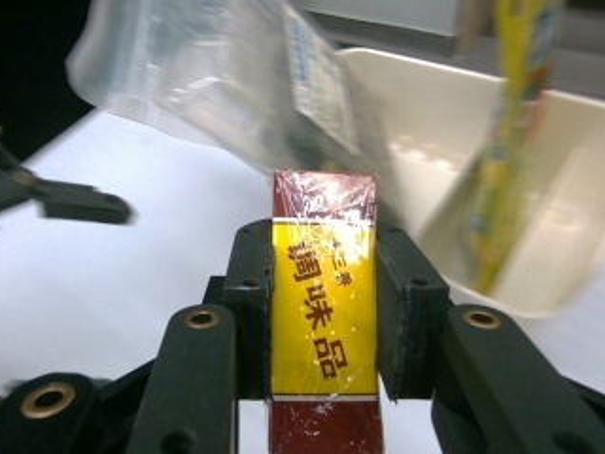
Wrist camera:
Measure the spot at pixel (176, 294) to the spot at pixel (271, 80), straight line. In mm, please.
~207 millimetres
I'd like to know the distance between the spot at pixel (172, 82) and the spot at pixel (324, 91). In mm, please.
~119 millimetres
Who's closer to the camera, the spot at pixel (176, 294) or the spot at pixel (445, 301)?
the spot at pixel (445, 301)
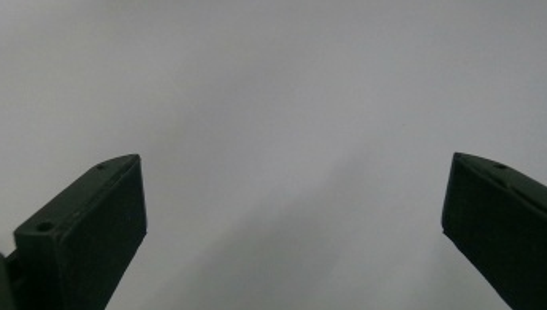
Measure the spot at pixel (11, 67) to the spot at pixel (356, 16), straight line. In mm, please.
~203 millimetres
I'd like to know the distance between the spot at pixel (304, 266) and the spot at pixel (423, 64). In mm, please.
~118 millimetres
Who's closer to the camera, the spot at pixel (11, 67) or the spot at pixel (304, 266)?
the spot at pixel (304, 266)
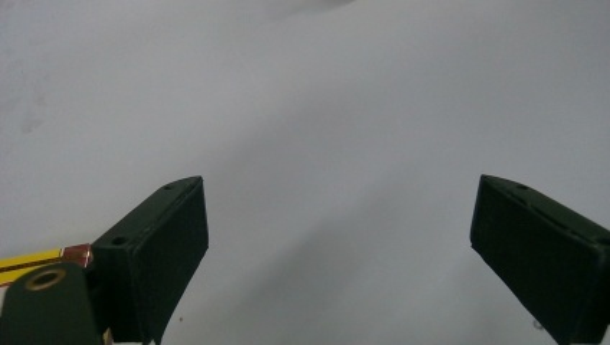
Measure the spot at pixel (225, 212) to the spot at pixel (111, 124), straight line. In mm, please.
~99 millimetres
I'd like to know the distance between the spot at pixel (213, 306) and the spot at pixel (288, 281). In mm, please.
~33 millimetres
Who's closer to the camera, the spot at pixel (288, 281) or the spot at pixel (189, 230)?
the spot at pixel (189, 230)
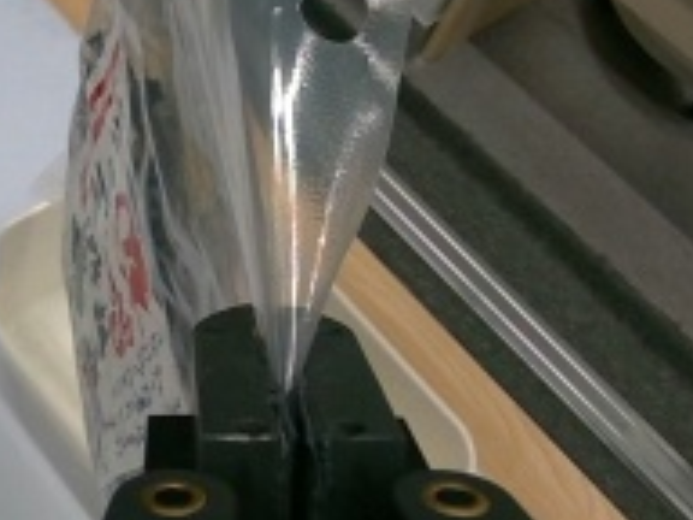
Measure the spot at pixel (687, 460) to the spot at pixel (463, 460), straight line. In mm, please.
~1105 millimetres
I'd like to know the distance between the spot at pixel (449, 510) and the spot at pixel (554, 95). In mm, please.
~1749 millimetres
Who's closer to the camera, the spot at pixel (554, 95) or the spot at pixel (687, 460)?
the spot at pixel (687, 460)
